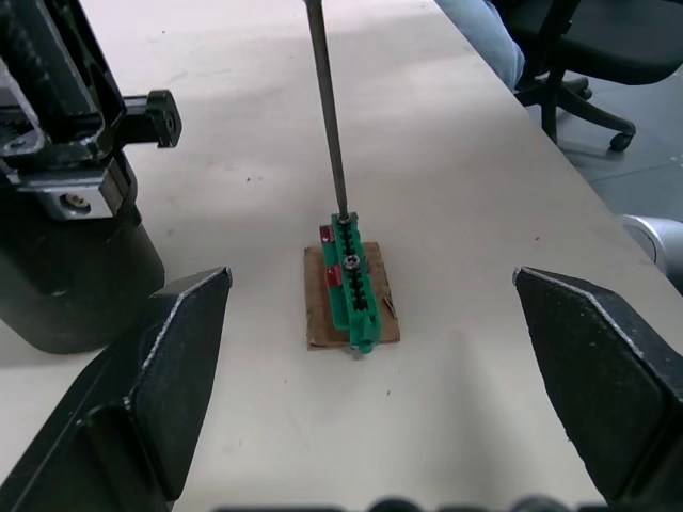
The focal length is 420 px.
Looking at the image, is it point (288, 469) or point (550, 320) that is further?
point (288, 469)

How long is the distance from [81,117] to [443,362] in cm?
11.2

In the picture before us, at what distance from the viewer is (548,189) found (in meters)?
0.178

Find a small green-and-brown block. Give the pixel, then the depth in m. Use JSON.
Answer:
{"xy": [350, 282], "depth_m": 0.129}

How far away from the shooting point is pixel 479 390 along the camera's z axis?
0.120 metres

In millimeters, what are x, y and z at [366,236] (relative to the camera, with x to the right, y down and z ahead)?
(10, -6, 161)

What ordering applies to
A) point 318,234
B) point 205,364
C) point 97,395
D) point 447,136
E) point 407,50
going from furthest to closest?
point 407,50
point 447,136
point 318,234
point 205,364
point 97,395

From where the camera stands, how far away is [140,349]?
0.208 feet

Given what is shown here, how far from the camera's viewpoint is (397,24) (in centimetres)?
30.5

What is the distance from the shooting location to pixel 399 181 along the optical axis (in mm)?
182

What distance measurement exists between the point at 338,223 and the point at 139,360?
3.52 inches

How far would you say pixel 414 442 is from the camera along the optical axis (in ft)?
0.365

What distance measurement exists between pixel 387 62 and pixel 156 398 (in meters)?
0.252

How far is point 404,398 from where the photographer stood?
119 mm

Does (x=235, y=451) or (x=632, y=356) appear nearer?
(x=632, y=356)

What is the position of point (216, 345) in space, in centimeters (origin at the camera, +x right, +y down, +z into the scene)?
(-2.7, 2.1, 9.3)

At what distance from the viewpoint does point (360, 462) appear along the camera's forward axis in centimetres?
10.8
